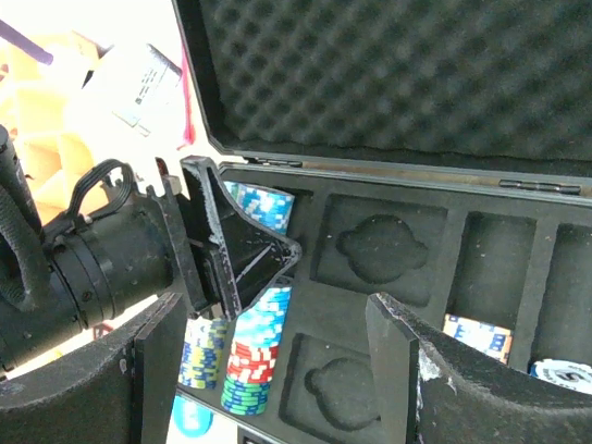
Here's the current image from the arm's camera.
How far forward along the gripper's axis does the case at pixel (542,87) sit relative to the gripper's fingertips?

~6.3 in

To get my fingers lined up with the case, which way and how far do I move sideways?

5.9 in right

